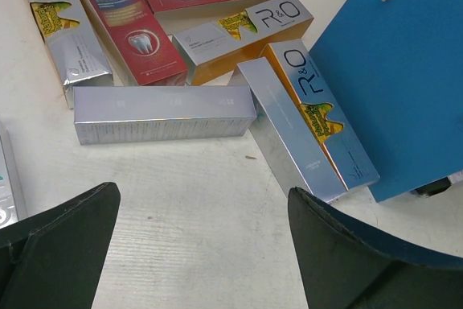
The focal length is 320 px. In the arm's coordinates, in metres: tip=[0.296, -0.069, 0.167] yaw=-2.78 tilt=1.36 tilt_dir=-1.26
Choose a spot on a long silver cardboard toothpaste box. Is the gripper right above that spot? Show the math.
Long silver cardboard toothpaste box: pixel (149, 113)
Spot straight below the gripper: (166, 249)
Offset right in the image ≈ -0.029 m
Offset up in the image ≈ 0.109 m
Image right, in the arm's axes = (cos(yaw), sin(yaw)) = (cos(-2.78), sin(-2.78)) = (-0.935, -0.354)
Image up, in the arm's axes = (-sin(yaw), cos(yaw)) = (0.354, -0.935)
Move = offset right × image right + offset up × image up = -0.029 × (-0.935, -0.354) + 0.109 × (0.354, -0.935) = (0.066, -0.092) m
Target = tip + move = (0.296, -0.069) + (0.066, -0.092) = (0.362, -0.161) m
Distance to move = √(0.066² + (-0.092)²) = 0.113 m
Lined up (within 0.02 m)? 0.113 ≥ 0.02, so no
